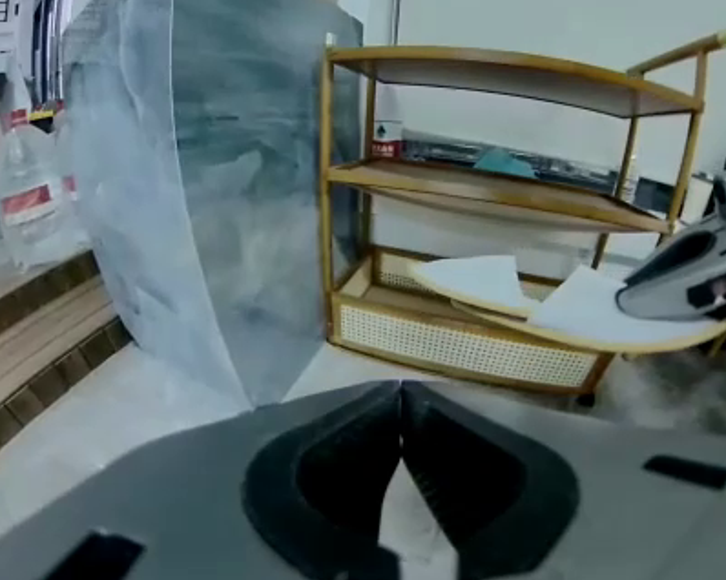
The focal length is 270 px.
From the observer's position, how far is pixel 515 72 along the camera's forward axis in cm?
31.2

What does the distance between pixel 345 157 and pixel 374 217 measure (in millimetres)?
237

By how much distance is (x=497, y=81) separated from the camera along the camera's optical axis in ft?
1.28

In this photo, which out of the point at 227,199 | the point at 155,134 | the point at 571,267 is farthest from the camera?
the point at 571,267

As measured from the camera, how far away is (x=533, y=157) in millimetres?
669

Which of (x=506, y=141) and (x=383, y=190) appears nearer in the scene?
(x=383, y=190)

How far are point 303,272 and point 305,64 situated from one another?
406 mm

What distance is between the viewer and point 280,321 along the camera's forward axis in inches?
21.45

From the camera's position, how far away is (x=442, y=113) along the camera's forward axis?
0.69 m

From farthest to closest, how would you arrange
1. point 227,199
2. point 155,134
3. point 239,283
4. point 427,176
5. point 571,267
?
point 571,267 → point 427,176 → point 239,283 → point 227,199 → point 155,134

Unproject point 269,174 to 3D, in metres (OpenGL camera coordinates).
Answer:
(-0.154, 0.180, -0.404)

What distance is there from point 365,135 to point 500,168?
388 mm

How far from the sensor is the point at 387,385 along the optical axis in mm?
106

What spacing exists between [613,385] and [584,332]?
0.66 m

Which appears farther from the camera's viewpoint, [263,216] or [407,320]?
[407,320]

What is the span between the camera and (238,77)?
28.3 centimetres

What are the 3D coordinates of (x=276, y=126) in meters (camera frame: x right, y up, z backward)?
(-0.144, 0.253, -0.381)

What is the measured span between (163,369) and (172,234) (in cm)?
51.8

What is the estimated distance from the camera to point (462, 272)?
0.29m

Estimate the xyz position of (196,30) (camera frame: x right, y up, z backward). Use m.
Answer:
(-0.200, 0.278, -0.203)

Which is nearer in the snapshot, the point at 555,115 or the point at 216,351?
the point at 216,351

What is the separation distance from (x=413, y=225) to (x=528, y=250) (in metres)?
0.34

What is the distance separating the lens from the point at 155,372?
65.1 cm
